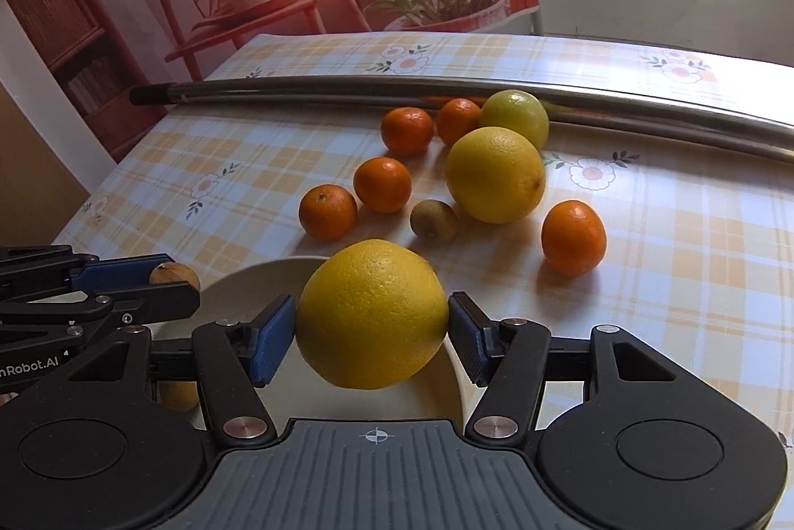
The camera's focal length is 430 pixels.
From the image, the width of the lemon at (x=373, y=309) is estimated at 0.05 m.
Width-wise, the small brown fruit at (x=434, y=219) comes in at 0.03 m.
The range from the camera to the small brown fruit at (x=434, y=219) is 0.24 m.
